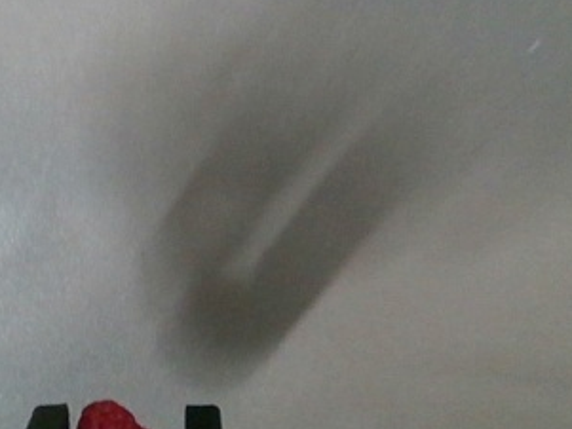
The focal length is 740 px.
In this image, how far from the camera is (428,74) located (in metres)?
0.17

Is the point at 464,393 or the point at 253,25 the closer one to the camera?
the point at 253,25

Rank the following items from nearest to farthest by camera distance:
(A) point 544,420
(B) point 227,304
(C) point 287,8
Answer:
1. (C) point 287,8
2. (B) point 227,304
3. (A) point 544,420

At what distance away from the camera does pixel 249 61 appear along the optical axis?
169mm

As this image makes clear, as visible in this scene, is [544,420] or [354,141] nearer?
[354,141]

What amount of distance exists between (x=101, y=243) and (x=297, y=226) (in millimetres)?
49

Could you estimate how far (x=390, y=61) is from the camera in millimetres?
172

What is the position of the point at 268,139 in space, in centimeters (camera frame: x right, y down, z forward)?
(-0.4, -1.8, 17.6)

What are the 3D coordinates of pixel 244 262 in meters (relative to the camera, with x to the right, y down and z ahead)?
(-0.011, 0.012, 0.187)

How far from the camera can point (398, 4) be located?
0.17 m

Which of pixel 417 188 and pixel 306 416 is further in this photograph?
pixel 306 416

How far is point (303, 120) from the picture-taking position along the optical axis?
175 mm

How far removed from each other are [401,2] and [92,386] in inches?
4.94

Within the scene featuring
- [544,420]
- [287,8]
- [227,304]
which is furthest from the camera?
[544,420]

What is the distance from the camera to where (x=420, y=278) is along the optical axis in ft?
0.63

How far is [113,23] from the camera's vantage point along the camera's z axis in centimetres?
16.3

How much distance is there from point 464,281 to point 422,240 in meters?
0.02

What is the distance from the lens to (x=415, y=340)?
200mm

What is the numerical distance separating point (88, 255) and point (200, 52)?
0.06 meters

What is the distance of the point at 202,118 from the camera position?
173mm

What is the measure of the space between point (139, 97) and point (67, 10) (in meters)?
0.03

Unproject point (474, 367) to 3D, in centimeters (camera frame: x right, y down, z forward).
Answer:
(4.8, 4.0, 20.4)

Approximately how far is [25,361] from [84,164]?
0.06 metres
